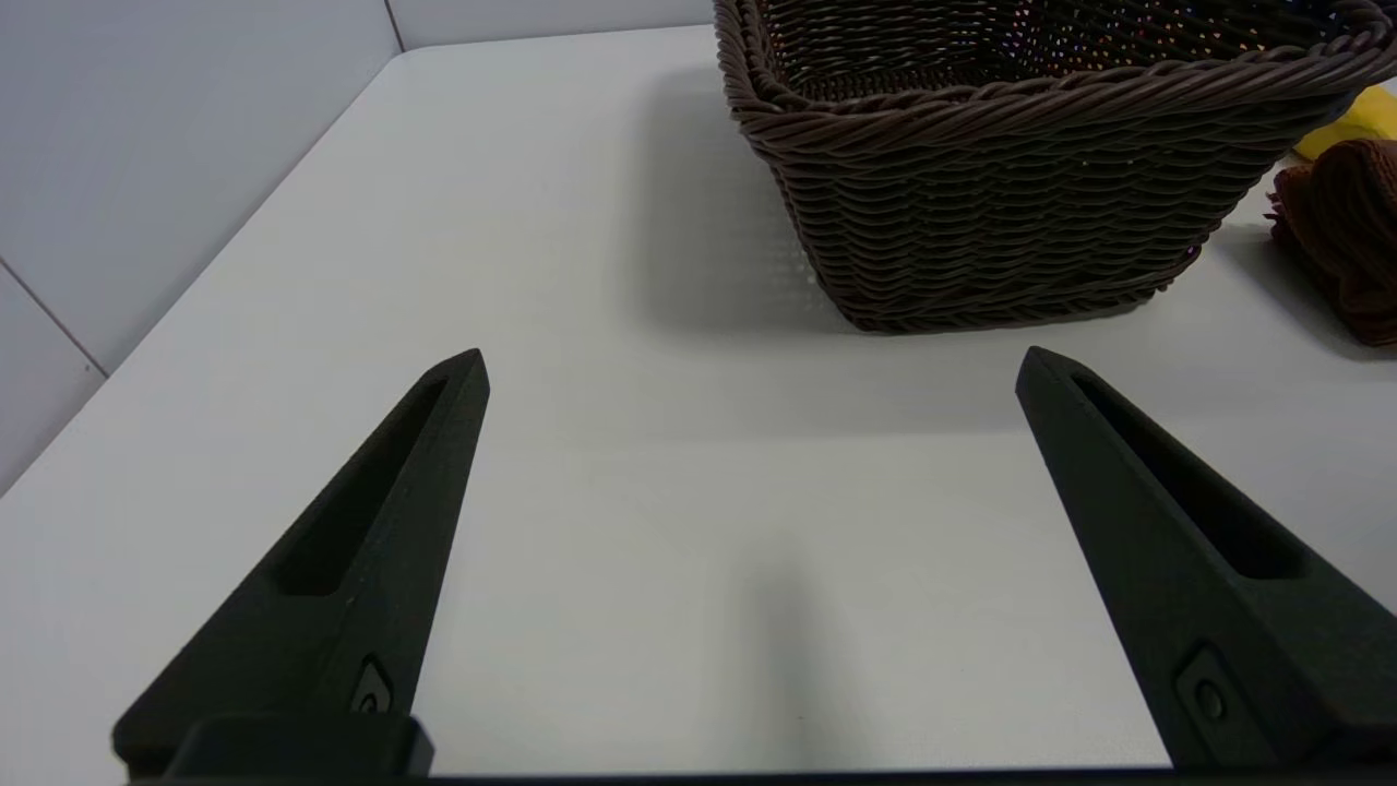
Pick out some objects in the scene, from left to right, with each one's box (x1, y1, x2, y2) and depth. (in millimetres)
- brown wicker basket: [715, 0, 1397, 332]; 205 mm
- brown cloth: [1271, 140, 1397, 346]; 261 mm

